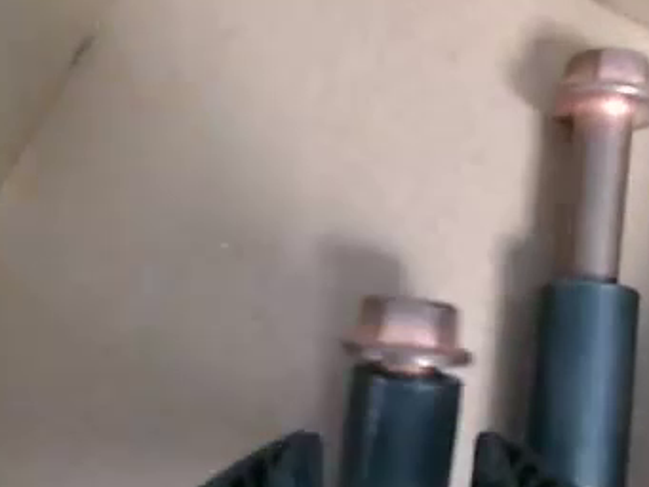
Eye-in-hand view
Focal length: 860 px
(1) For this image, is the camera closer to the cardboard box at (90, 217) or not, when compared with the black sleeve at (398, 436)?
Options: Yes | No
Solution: No
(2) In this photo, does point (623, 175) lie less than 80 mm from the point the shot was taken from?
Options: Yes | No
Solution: No
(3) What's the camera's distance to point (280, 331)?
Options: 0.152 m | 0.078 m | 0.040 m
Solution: 0.152 m
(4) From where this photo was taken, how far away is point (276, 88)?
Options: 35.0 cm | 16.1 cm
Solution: 16.1 cm
